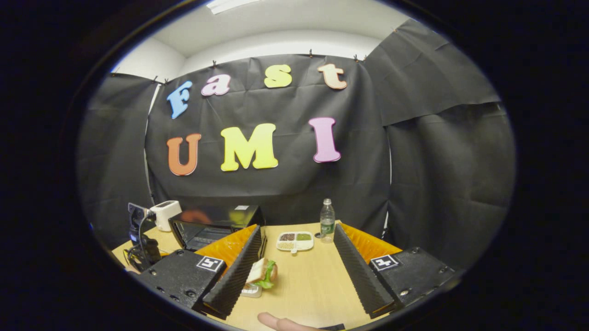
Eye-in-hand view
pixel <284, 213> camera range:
84.9 cm
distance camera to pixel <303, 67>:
88.1 cm
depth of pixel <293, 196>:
85.3 cm
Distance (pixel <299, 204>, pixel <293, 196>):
7.0 cm
